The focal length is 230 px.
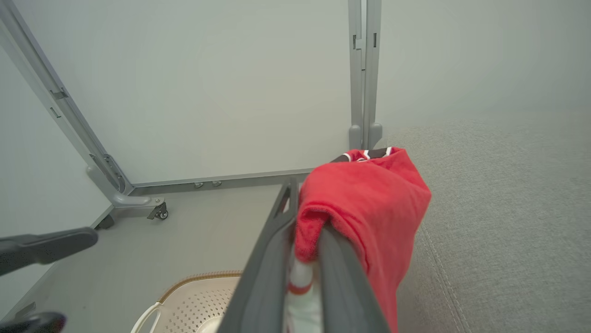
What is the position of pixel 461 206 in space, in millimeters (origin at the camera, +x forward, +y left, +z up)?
(278, -208, -51)

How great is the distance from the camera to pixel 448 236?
259 millimetres

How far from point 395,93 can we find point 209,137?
642mm

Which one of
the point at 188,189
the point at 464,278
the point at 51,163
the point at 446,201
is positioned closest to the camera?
the point at 464,278

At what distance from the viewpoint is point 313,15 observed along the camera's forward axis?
0.598 metres

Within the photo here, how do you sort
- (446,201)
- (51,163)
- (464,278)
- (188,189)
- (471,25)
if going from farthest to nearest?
(188,189) > (51,163) > (471,25) > (446,201) > (464,278)

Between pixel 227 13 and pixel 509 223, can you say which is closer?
pixel 509 223

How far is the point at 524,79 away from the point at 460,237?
2.316ft

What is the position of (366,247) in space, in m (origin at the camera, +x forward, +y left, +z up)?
(0.079, -0.025, -0.029)

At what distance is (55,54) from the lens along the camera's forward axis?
2.249 ft

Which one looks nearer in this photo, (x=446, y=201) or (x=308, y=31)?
(x=446, y=201)

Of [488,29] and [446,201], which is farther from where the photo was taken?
[488,29]

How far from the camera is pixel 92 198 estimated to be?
79.1 cm

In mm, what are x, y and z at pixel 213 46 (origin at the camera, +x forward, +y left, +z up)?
(657, 237, 346)

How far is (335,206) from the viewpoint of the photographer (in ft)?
0.262

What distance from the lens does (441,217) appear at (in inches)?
11.07

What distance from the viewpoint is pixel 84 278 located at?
0.708 metres

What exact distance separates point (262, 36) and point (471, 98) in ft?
2.156

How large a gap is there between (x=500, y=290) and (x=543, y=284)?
0.035m

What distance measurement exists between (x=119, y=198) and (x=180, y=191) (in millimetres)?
227

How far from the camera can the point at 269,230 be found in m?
0.078

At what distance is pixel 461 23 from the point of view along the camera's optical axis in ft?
1.889

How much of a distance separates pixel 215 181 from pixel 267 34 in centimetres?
63.7
